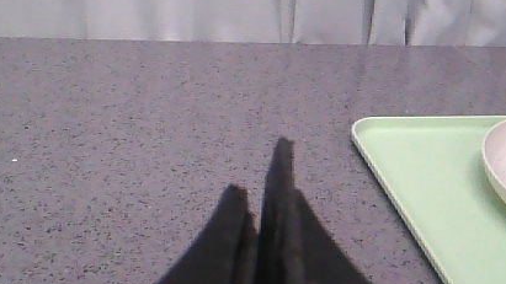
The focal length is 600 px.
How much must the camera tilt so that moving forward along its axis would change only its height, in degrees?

61

